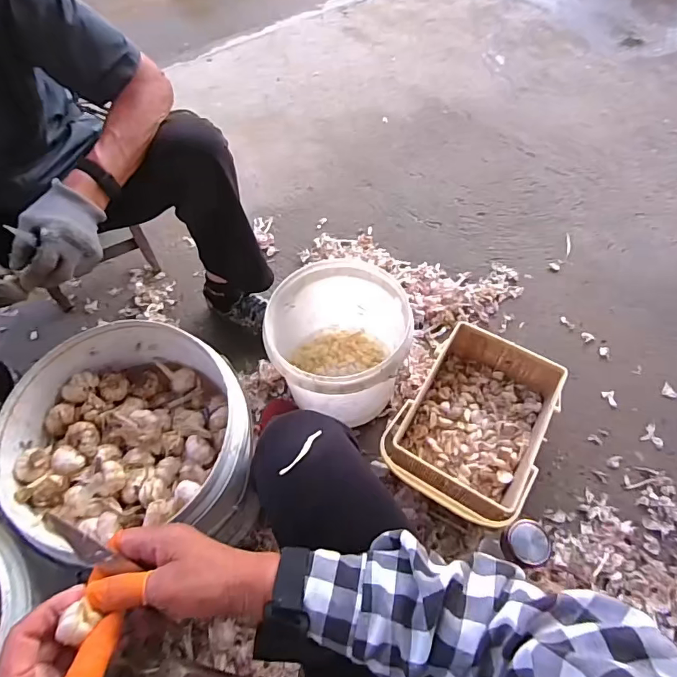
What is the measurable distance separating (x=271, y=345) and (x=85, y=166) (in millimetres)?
369

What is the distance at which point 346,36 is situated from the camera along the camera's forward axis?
1.704 meters

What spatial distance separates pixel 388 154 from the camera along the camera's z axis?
4.459 ft

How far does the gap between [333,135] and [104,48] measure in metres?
0.853

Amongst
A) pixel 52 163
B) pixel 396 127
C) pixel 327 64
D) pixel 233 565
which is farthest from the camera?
pixel 327 64

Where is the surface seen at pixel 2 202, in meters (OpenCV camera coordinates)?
(-0.531, -0.215, 0.736)

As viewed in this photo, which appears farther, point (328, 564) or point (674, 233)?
point (674, 233)

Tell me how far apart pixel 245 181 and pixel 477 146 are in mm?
688

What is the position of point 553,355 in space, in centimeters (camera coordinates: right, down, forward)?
(47.0, 3.7, 101.8)

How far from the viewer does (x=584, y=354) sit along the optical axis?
40.08 inches

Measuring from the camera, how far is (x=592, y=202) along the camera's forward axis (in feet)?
4.117

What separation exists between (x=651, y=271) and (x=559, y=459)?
57.3cm

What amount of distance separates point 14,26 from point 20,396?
1.514 feet

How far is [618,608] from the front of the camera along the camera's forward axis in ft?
1.032

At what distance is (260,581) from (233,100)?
1546 mm

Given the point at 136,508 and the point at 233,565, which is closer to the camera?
the point at 233,565

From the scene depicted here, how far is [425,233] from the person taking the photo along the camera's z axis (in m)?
1.203

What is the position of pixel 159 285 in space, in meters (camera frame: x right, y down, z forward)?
(-0.428, -0.127, 1.117)

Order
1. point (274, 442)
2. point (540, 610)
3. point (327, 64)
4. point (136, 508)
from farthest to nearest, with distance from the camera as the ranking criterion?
point (327, 64) > point (136, 508) > point (274, 442) > point (540, 610)

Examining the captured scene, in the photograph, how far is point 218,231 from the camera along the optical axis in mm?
812

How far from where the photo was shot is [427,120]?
4.716 feet

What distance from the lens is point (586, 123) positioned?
4.695 feet

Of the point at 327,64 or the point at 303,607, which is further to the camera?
the point at 327,64
